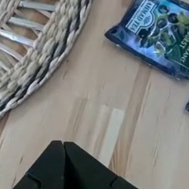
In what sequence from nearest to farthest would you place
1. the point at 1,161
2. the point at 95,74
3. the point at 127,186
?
the point at 127,186
the point at 1,161
the point at 95,74

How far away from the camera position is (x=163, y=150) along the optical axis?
0.203 meters

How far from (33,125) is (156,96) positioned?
9.7cm

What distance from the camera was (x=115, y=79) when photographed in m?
0.221

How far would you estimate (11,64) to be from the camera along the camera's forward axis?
222 mm

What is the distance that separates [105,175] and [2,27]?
19.5 centimetres

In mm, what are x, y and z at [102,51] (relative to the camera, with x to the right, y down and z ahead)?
(5, -35, 230)

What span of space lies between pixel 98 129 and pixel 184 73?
0.259 feet

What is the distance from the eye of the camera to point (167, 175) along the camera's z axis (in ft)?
0.645

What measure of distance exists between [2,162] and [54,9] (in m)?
0.139

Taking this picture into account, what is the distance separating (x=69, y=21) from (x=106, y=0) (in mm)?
40

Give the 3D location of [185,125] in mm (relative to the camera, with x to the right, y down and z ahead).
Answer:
(65, 23, 210)

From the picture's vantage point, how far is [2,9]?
0.781 ft

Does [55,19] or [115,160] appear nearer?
[115,160]

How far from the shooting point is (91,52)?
229 mm

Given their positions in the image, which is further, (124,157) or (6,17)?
(6,17)

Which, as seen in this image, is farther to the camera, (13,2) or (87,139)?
(13,2)

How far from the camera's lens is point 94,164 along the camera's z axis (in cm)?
8.5

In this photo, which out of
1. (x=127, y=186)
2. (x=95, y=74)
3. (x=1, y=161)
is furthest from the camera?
(x=95, y=74)

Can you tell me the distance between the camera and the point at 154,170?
0.648 feet

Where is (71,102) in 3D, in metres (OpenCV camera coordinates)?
(-0.019, 0.006, 0.213)

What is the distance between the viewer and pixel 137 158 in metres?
0.200

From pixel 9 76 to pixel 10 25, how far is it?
5.1 centimetres
